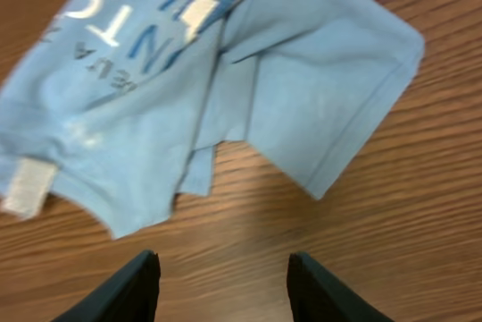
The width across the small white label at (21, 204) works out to 0.03m.
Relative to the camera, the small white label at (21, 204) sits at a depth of 0.25m.
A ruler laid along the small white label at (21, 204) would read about 0.05m.
